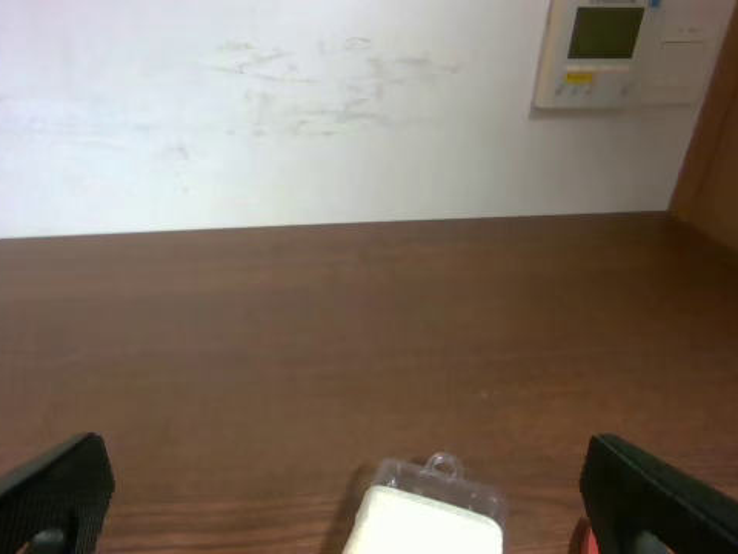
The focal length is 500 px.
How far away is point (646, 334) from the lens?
45.1 centimetres

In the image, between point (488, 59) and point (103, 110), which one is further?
point (488, 59)

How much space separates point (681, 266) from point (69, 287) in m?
0.652

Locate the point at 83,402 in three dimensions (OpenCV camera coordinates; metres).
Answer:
(-0.204, 0.090, 0.344)

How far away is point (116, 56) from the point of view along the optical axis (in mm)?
505

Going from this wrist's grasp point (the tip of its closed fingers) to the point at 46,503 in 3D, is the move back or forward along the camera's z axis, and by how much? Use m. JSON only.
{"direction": "back", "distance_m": 0.021}

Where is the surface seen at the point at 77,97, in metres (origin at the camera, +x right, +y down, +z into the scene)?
(-0.313, -0.192, 0.514)

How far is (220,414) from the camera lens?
341 mm

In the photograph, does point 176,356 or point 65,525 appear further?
point 176,356

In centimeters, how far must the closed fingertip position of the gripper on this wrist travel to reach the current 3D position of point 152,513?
23.4

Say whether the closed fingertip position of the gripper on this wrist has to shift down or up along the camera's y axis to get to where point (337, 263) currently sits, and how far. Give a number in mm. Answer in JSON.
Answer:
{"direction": "up", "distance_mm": 49}

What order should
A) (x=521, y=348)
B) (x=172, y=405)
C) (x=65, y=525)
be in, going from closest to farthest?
(x=65, y=525) → (x=172, y=405) → (x=521, y=348)

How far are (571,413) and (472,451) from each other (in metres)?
0.085

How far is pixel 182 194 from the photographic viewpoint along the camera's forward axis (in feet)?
1.919

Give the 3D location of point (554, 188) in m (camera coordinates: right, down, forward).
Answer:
(0.247, -0.118, 0.680)

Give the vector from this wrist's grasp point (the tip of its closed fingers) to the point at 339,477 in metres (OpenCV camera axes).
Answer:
(-0.013, 0.087, 0.207)

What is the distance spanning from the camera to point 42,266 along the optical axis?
0.511 meters

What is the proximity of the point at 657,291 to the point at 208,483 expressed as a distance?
0.462m

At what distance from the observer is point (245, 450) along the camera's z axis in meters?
0.315

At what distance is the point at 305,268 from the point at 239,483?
273 mm

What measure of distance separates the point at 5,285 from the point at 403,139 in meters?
0.461

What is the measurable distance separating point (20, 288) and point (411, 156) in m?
0.452

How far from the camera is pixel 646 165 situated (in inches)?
27.16

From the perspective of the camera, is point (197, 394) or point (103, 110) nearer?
point (197, 394)

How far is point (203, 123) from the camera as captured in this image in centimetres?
55.4

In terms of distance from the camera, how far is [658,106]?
0.653 m

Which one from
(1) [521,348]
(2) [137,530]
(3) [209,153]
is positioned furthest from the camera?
(3) [209,153]
